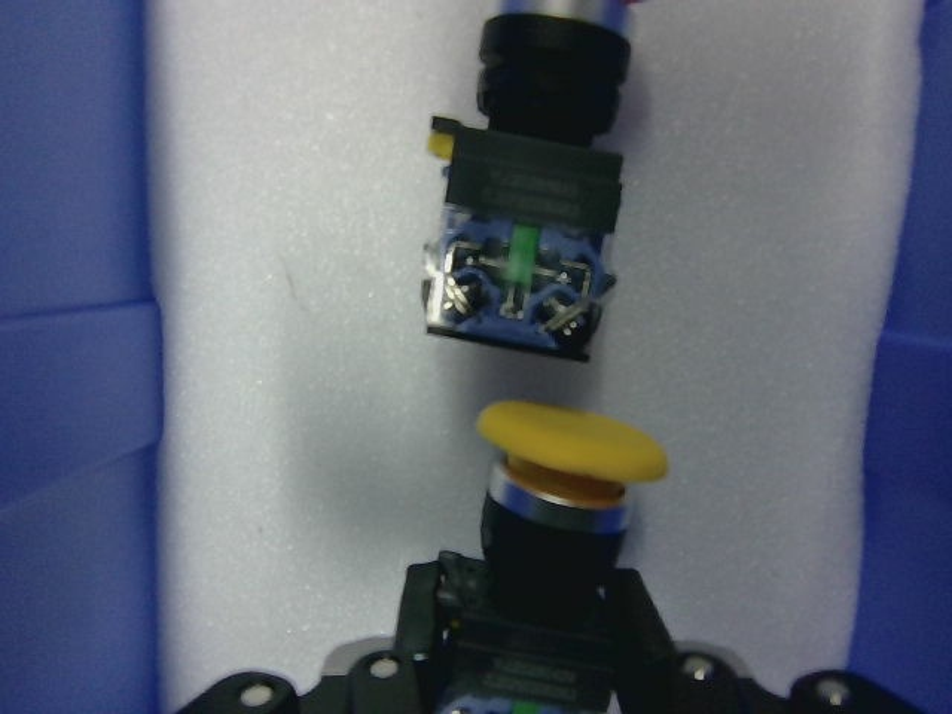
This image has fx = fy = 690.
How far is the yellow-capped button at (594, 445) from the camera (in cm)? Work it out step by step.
Real span: about 4.0 cm
Edges: (477, 422), (665, 460)
Span in pixels = sqrt((665 - 477)^2 + (460 - 422)^2) = 192 px
Depth = focal length * real span / span in pixels = 690 * 4.0 / 192 = 14.4 cm
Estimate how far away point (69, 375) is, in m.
0.13
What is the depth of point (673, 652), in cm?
11.8
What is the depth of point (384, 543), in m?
0.17
